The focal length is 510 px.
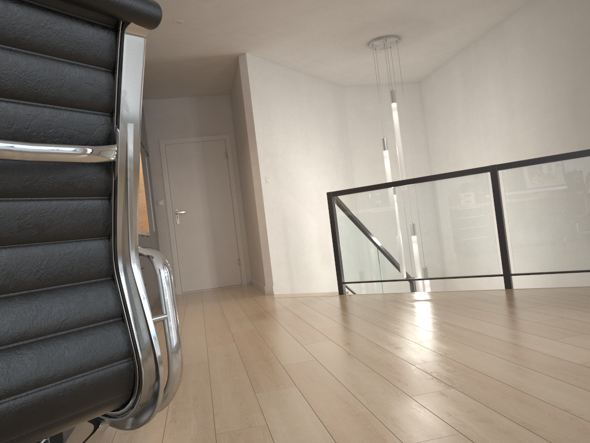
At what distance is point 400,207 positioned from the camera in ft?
15.0

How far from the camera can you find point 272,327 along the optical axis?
366cm

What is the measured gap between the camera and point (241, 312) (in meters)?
4.55

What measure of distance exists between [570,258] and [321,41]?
3.37 m

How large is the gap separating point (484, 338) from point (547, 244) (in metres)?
1.70

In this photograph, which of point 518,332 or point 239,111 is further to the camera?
point 239,111

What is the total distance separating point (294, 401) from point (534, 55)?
15.5ft

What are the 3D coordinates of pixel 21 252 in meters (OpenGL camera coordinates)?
(-0.34, -0.04, -0.63)

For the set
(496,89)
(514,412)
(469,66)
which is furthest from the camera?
(469,66)

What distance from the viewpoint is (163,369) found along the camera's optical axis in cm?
74

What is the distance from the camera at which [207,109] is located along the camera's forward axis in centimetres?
717

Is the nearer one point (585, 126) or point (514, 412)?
point (514, 412)

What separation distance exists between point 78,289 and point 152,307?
520 centimetres

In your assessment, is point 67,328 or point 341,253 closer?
point 67,328

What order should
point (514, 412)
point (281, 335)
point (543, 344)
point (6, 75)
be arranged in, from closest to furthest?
point (6, 75)
point (514, 412)
point (543, 344)
point (281, 335)

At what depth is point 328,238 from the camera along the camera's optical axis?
6736 millimetres

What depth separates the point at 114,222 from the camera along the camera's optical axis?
28.5 inches

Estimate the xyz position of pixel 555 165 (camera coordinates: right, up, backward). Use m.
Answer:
(1.98, 0.43, -3.88)

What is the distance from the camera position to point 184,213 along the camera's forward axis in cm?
705

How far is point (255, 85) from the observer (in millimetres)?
5770

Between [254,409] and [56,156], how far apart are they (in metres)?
1.60

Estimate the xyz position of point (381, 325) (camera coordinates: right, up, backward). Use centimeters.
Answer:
(55, -66, -328)

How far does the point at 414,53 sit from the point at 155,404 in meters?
6.38
